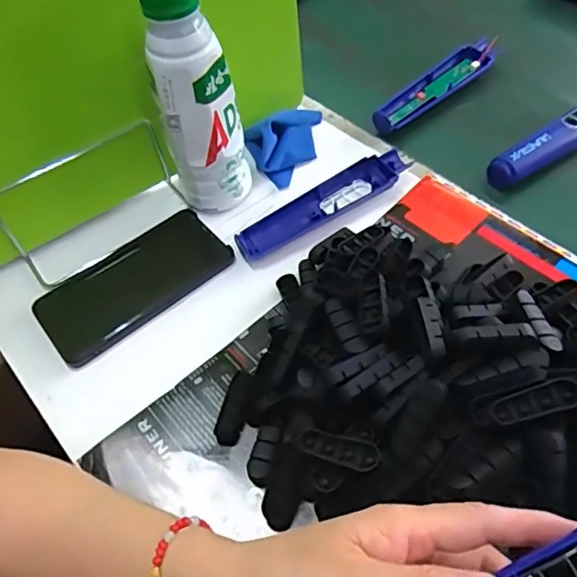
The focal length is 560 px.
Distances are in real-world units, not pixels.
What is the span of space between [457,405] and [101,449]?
0.780 feet

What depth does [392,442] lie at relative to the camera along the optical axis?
33.6 centimetres

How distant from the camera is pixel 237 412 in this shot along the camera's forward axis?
0.387 meters

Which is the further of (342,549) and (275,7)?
(275,7)

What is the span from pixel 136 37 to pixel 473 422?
38.5 cm

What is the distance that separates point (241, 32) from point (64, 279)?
0.873 ft

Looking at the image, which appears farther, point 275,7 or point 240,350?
point 275,7

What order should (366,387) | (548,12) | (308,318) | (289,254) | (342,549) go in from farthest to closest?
1. (548,12)
2. (289,254)
3. (308,318)
4. (366,387)
5. (342,549)

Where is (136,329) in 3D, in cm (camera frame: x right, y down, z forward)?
(-12.1, 3.3, 45.2)

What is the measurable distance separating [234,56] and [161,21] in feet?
0.465

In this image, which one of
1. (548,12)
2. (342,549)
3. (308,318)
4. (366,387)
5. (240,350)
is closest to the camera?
(342,549)

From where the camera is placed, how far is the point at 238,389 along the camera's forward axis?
15.64 inches

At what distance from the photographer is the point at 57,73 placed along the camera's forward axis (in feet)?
1.503

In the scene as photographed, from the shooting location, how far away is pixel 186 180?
492mm

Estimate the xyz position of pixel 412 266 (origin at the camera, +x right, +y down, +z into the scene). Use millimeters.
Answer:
(91, -16, 412)

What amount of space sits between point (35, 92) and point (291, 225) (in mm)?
245

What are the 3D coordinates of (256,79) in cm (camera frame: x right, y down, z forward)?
(-3.2, -20.5, 54.0)

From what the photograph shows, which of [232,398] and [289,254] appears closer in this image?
[232,398]

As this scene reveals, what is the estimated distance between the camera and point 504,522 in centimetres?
25.2

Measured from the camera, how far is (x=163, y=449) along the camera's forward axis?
1.277 ft

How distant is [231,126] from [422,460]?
11.43 inches

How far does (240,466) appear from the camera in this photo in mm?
382

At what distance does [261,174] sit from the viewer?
539 mm
